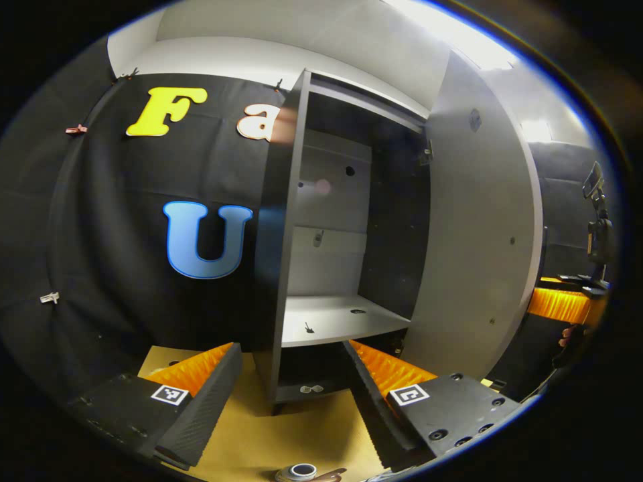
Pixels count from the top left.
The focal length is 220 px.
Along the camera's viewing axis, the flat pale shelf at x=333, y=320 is 50 cm out.
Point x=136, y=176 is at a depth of 51 cm.
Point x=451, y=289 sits 41 cm from the camera.
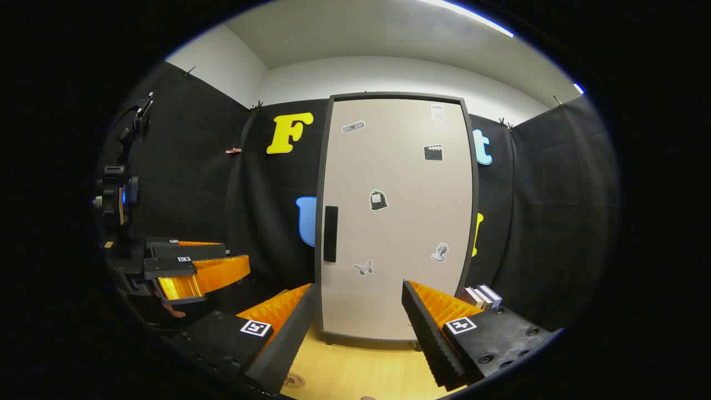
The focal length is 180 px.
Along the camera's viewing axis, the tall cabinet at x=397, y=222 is 36 cm out.
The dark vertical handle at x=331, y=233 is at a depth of 40 cm.
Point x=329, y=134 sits 42 cm from the camera.
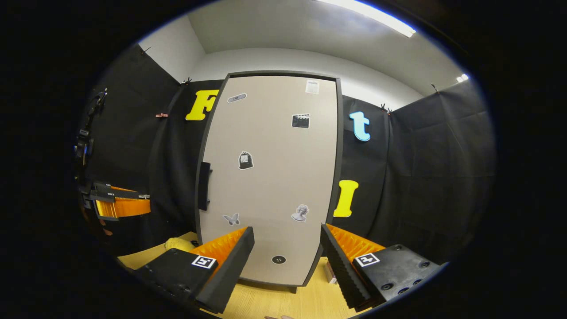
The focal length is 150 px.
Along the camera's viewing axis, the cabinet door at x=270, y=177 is 31 cm out.
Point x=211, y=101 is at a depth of 83 cm.
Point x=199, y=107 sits 82 cm from the camera.
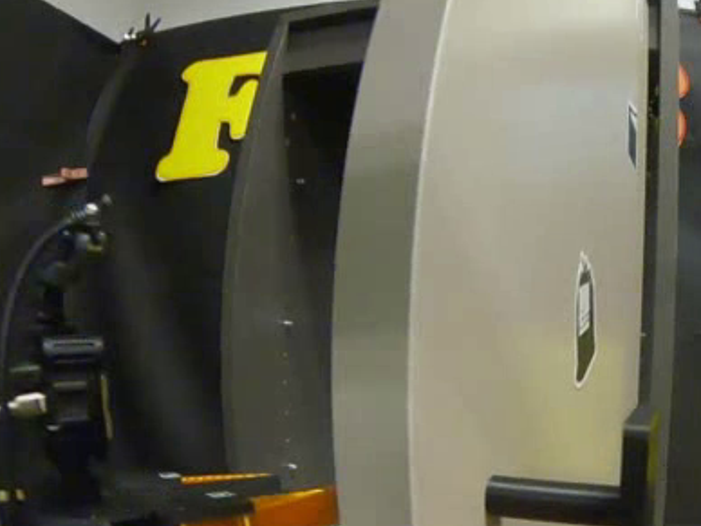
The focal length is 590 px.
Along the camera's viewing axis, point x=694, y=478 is 73 cm out.
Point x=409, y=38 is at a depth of 11 cm.
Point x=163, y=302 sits 108 cm from the camera.
